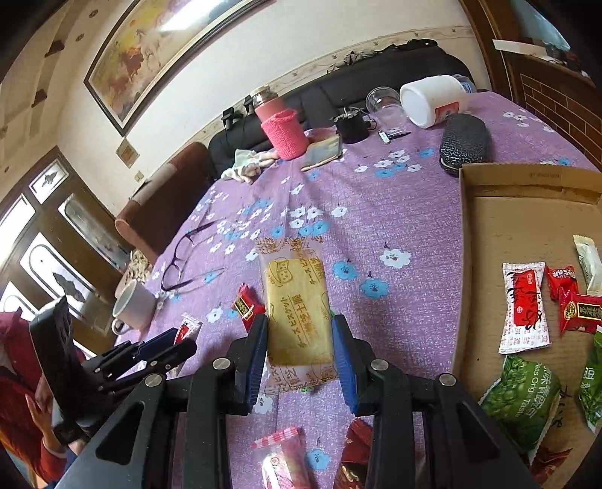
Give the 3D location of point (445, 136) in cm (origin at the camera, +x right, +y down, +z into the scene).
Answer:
(18.5, -15.4, 21.4)

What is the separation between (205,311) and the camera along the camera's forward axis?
0.290m

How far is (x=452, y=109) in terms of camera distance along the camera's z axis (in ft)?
0.842

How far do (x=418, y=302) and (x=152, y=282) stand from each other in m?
0.511

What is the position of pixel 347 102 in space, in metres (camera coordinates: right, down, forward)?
(0.286, -0.904, 1.088)

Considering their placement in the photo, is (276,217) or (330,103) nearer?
(276,217)

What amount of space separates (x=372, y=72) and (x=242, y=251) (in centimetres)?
130.9

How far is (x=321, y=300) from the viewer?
123mm

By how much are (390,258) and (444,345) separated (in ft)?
0.309

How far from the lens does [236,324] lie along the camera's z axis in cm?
24.4

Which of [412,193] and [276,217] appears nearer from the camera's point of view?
[412,193]

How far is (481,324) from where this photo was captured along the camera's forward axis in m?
0.118

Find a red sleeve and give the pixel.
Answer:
(19, 410)

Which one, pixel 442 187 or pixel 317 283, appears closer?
pixel 317 283

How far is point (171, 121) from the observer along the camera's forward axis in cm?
152.4

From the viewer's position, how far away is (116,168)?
1.938 meters

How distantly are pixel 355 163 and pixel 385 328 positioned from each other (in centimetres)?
27.7

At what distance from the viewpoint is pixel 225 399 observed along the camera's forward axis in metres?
0.061
